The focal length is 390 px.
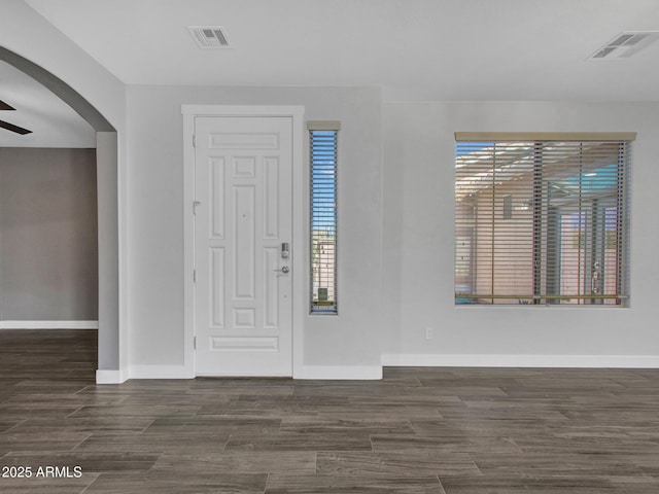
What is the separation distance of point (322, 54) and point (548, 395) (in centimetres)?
322

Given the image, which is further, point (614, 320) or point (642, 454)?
point (614, 320)

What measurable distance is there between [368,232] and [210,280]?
1500 millimetres

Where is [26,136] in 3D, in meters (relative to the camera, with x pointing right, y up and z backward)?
(-3.97, 1.45, -5.16)

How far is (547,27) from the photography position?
2564 millimetres

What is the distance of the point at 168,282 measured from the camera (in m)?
3.58

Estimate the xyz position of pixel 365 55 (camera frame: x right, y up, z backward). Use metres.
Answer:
(0.27, 1.44, -2.96)

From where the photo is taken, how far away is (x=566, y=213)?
13.0ft

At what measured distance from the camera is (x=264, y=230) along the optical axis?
3590 millimetres

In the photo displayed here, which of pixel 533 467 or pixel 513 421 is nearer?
pixel 533 467

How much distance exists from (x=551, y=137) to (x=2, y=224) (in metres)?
7.07

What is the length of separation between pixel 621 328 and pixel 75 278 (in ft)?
22.1

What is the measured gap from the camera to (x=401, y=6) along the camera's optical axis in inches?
92.9

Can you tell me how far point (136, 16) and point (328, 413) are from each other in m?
2.92

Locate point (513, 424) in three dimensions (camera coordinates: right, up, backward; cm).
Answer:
(125, -121, -268)

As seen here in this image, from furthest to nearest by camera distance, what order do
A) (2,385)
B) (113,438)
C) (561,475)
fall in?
(2,385), (113,438), (561,475)

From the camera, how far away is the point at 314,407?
2.96m

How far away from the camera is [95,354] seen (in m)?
4.33

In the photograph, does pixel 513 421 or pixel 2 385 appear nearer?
pixel 513 421

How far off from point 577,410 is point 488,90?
2.78 m

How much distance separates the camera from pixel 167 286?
3578mm

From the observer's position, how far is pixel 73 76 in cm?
279

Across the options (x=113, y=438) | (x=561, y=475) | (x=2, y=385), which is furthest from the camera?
(x=2, y=385)
